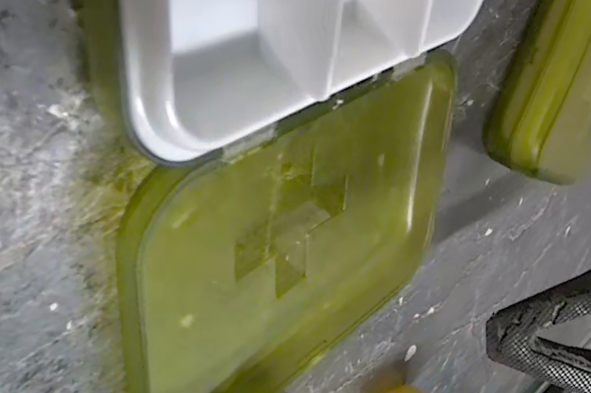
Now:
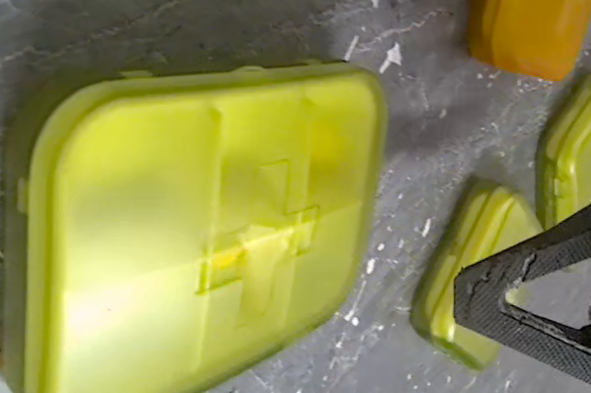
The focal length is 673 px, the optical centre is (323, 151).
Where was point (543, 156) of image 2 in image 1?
out of view
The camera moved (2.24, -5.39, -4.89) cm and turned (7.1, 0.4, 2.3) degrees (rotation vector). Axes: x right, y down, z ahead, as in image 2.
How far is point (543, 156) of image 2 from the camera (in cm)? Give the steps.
Same point in image 1: out of view, so can't triangulate
Depth by eye ≈ 33.7 cm
